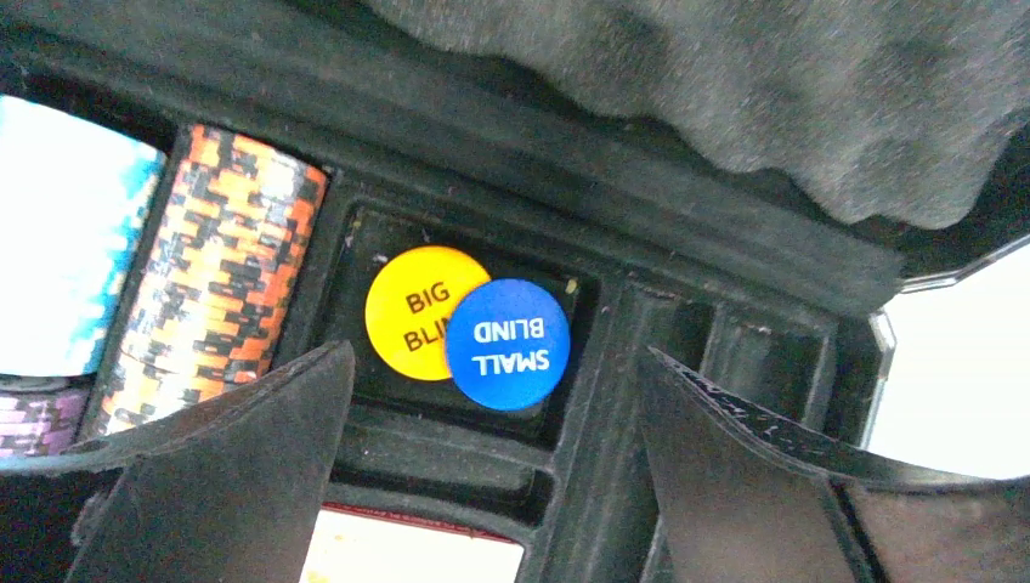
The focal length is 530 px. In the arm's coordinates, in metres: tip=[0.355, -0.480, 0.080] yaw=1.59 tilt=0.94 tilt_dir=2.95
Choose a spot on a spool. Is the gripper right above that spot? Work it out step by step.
Spool: at (80, 175)
Where the gripper would land: (491, 356)
Gap right in the image ≈ -0.107 m
Gap up in the image ≈ 0.047 m
Image right, in the arm's axes = (cos(yaw), sin(yaw)) = (cos(1.59), sin(1.59)) = (-0.019, 1.000)
Image up, in the arm's axes = (-sin(yaw), cos(yaw)) = (-1.000, -0.019)
Move = gap right · image right + gap up · image up = -0.107 · (-0.019, 1.000) + 0.047 · (-1.000, -0.019) = (-0.045, -0.108) m
New position = tip + move = (0.355, -0.480) + (-0.045, -0.108) = (0.310, -0.588) m
Length of the move = √((-0.045)² + (-0.108)²) = 0.117 m
Lined up (within 0.02 m)? 0.117 ≥ 0.02, so no
